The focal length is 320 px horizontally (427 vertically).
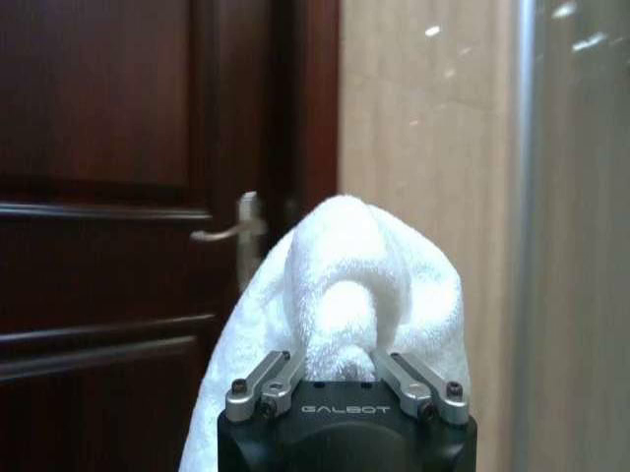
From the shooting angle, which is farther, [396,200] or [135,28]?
[396,200]

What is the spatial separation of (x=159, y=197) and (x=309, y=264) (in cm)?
44.1

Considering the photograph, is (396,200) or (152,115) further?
(396,200)

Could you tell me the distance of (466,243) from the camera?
0.725 meters

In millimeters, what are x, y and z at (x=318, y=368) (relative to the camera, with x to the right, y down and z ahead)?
(-1, 47, 153)

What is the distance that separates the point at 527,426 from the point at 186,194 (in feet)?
2.810

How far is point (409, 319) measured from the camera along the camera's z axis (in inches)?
7.66

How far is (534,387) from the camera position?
0.758m

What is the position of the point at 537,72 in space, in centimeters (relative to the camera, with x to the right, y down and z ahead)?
(53.0, -30.0, 77.5)

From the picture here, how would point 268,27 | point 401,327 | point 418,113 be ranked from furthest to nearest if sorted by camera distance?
point 418,113
point 268,27
point 401,327

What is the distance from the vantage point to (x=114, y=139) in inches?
19.72

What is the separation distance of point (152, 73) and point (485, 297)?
30.52 inches

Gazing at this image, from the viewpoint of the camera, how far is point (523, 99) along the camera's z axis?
0.782 metres

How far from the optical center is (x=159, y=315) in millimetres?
535

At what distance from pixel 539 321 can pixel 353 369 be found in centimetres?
80.0

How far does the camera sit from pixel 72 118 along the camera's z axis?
47.6 cm

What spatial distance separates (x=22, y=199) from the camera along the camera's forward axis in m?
0.452

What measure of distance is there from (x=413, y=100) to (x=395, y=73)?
2.32 inches

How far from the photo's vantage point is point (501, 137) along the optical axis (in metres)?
0.780

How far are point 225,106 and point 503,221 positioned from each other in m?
0.674

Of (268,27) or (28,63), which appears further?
(268,27)

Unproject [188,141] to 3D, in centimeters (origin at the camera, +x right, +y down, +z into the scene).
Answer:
(-22.5, -12.4, 54.8)

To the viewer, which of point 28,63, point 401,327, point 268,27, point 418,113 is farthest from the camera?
point 418,113
